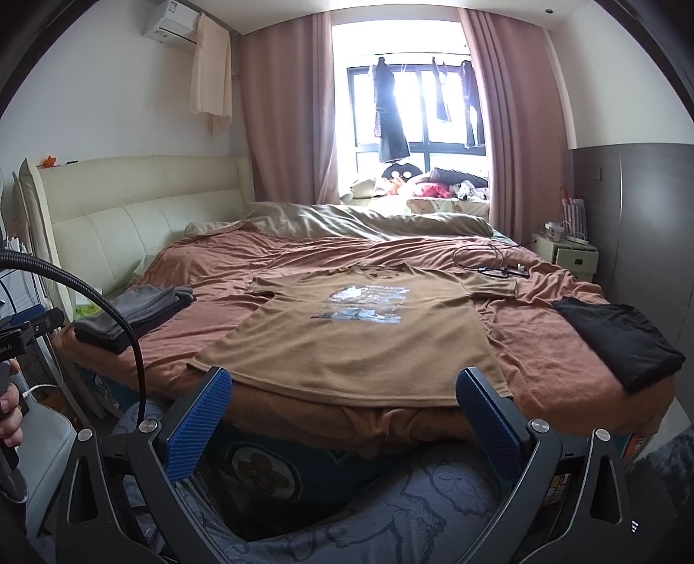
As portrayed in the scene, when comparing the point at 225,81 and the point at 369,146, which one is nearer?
the point at 225,81

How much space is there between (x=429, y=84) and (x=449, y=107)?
0.973 ft

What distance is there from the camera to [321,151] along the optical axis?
166.0cm

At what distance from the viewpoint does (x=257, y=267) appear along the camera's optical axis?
89.7cm

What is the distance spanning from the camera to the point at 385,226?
1.35 meters

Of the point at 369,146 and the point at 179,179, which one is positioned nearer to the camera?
the point at 179,179

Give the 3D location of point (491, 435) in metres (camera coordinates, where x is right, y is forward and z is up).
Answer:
(0.053, 0.078, -0.051)

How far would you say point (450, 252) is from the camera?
0.91 m

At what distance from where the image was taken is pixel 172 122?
1.07 metres

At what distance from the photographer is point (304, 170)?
1765 millimetres

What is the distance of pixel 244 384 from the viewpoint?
296mm

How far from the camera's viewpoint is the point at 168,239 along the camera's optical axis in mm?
1102

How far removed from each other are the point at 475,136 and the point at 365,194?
123.7 cm

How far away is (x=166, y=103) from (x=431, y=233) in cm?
163.6

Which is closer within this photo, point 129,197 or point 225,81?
point 129,197

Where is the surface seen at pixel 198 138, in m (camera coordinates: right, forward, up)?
(-0.921, 1.334, 0.965)

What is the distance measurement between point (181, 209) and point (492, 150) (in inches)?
78.56

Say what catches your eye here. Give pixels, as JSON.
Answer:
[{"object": "bed", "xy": [542, 342]}, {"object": "brown shirt", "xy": [355, 342]}]
